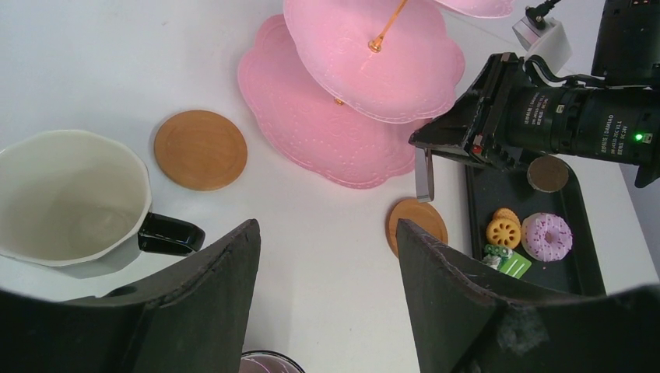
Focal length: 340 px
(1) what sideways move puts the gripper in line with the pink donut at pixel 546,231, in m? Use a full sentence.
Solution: To line the gripper up with the pink donut at pixel 546,231, it needs to move 0.304 m right.
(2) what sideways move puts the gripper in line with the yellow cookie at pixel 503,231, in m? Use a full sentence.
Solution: To line the gripper up with the yellow cookie at pixel 503,231, it needs to move 0.236 m right.
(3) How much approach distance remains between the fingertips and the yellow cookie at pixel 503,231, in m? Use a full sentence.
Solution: Depth-wise, along the approach, the yellow cookie at pixel 503,231 lies in front of the fingers by 0.161 m.
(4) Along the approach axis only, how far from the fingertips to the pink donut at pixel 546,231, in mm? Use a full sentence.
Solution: For the fingertips to be even with the pink donut at pixel 546,231, the arm must advance 167 mm.
